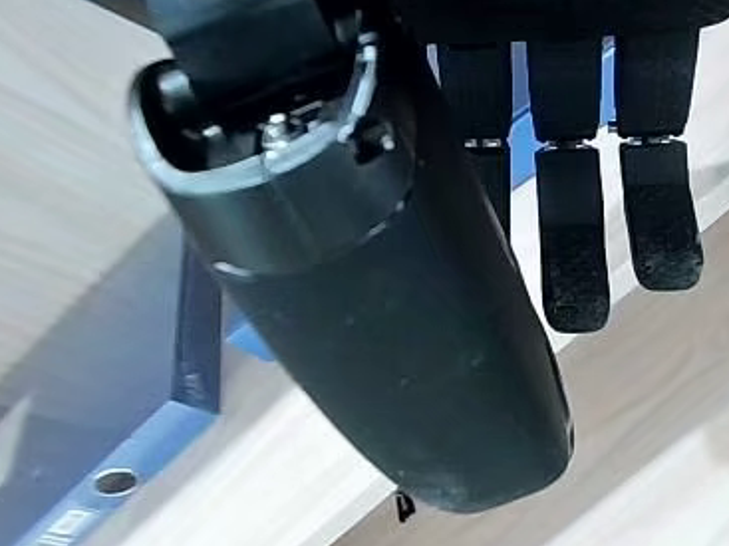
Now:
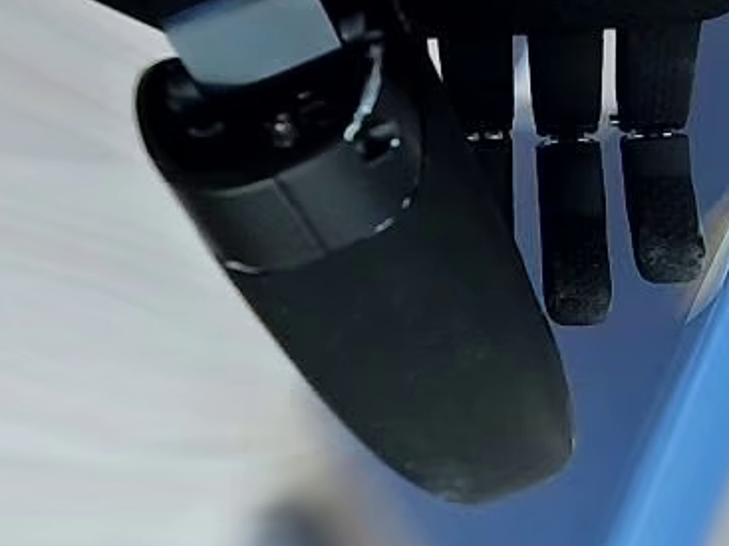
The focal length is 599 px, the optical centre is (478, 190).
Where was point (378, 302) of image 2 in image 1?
on the gripper
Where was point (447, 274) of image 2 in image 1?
on the gripper
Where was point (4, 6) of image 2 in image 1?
out of view
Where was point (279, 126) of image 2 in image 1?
on the gripper
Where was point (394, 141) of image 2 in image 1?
on the gripper
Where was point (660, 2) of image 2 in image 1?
on the gripper
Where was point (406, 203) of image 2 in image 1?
on the gripper
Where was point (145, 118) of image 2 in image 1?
on the gripper
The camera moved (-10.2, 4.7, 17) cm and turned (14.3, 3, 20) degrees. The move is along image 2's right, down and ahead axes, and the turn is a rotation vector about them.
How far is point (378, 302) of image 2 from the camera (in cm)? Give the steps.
In image 1: it moves with the camera, so can't triangulate
Depth by eye: about 6.6 cm
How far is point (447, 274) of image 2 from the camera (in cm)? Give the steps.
In image 1: it moves with the camera, so can't triangulate
Depth by eye: about 6.7 cm
